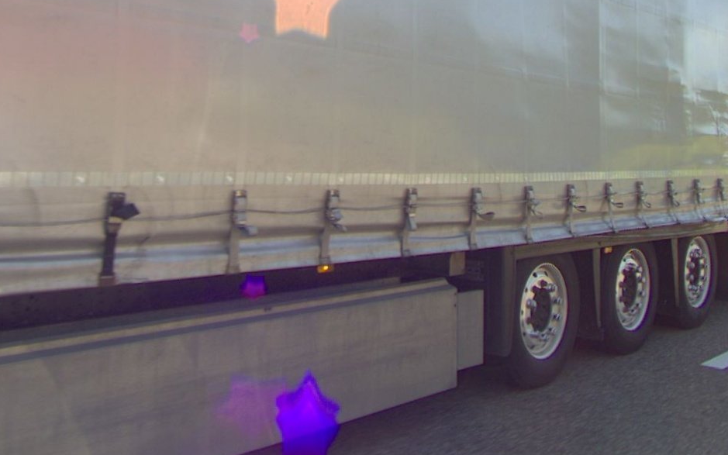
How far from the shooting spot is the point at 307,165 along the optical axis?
10.5 feet

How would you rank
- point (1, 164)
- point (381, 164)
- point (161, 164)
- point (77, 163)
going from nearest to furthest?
point (1, 164)
point (77, 163)
point (161, 164)
point (381, 164)

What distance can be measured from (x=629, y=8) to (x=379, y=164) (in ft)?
10.1

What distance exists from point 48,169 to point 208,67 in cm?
80

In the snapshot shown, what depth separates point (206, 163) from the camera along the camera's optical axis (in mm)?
2796

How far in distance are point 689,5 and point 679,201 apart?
1.52 metres

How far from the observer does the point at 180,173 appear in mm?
2730

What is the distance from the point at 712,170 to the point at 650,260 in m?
1.34

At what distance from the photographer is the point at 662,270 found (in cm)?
659

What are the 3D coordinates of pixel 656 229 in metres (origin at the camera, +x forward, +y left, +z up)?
(6.06, -2.10, 0.01)

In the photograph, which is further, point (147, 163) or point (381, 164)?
point (381, 164)

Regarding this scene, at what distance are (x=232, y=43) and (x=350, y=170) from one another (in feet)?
2.60

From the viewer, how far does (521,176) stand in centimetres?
458

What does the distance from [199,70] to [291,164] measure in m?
0.54

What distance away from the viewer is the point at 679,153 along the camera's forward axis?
6.44 m

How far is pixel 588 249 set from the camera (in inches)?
237

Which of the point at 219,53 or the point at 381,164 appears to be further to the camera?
the point at 381,164

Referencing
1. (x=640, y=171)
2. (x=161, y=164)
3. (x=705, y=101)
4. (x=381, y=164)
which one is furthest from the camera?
(x=705, y=101)

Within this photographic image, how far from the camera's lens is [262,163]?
3.00 meters

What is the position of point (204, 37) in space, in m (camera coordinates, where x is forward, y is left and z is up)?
(2.86, 0.61, 0.70)

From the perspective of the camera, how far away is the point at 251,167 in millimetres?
2974

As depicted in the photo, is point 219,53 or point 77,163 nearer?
point 77,163

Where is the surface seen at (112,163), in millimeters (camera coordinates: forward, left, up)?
(2519, 855, 203)
